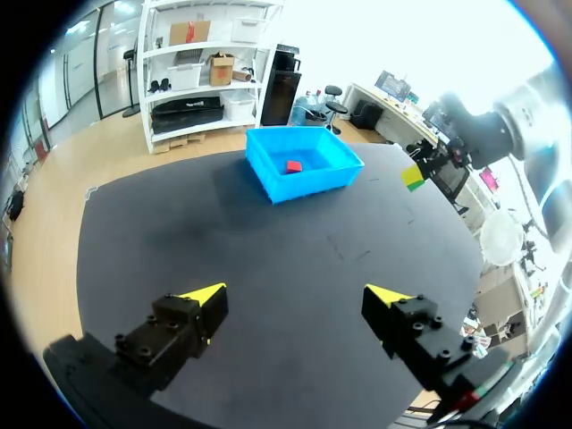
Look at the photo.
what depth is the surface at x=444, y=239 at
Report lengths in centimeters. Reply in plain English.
The distance between the lens and the surface at x=444, y=239 is 44.9 cm.
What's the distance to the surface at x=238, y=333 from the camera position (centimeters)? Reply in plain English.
The range from the camera to the surface at x=238, y=333 is 20.9 cm.
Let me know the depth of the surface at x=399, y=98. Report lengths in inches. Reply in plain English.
From the lens, the surface at x=399, y=98 is about 81.4 in away.
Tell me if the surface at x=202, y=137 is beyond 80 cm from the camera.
yes
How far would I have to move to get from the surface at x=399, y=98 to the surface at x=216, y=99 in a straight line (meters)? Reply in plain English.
The estimated distance from the surface at x=216, y=99 to the surface at x=399, y=98 is 2.487 m.
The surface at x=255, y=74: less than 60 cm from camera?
no
